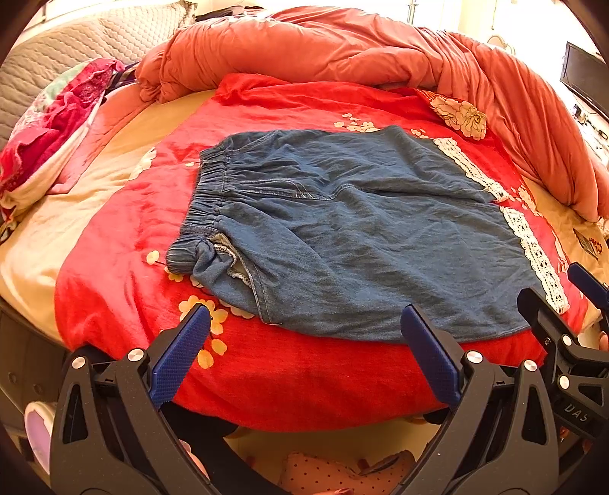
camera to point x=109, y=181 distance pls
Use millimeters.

Roughly 324mm.

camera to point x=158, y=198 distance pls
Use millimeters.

Roughly 265mm.

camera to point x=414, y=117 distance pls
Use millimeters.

Roughly 488mm.

